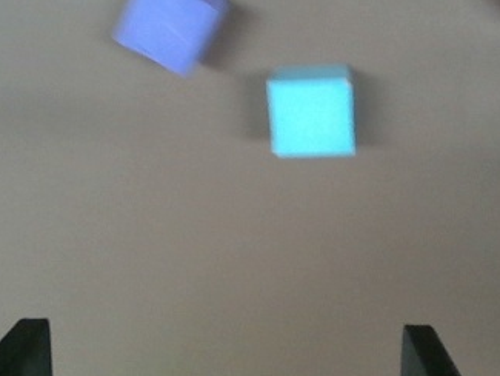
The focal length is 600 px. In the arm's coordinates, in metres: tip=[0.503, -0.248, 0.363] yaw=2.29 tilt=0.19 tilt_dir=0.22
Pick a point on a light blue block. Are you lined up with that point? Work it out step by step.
Light blue block: at (310, 97)
Spot straight below the gripper: (287, 108)
Gap right in the image ~ 0.017 m
Gap up in the image ~ 0.009 m
Image right, in the arm's axes = (cos(yaw), sin(yaw)) = (cos(2.29), sin(2.29)) = (-0.659, 0.752)
Image up, in the arm's axes = (-sin(yaw), cos(yaw)) = (-0.752, -0.659)
Move = gap right * image right + gap up * image up = 0.017 * (-0.659, 0.752) + 0.009 * (-0.752, -0.659) = (-0.018, 0.007) m
New position = tip + move = (0.503, -0.248) + (-0.018, 0.007) = (0.485, -0.241) m
Length of the move = sqrt((-0.018)**2 + 0.007**2) = 0.019 m
Lined up (within 0.02 m)? 0.019 < 0.02, so yes
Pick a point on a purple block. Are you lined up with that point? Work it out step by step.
Purple block: at (173, 14)
Spot straight below the gripper: (287, 108)
Gap right in the image ~ -0.086 m
Gap up in the image ~ 0.072 m
Image right, in the arm's axes = (cos(yaw), sin(yaw)) = (cos(2.29), sin(2.29)) = (-0.659, 0.752)
Image up, in the arm's axes = (-sin(yaw), cos(yaw)) = (-0.752, -0.659)
Move = gap right * image right + gap up * image up = -0.086 * (-0.659, 0.752) + 0.072 * (-0.752, -0.659) = (0.003, -0.112) m
New position = tip + move = (0.503, -0.248) + (0.003, -0.112) = (0.506, -0.360) m
Length of the move = sqrt(0.003**2 + (-0.112)**2) = 0.112 m
Lined up (within 0.02 m)? 0.112 >= 0.02, so no
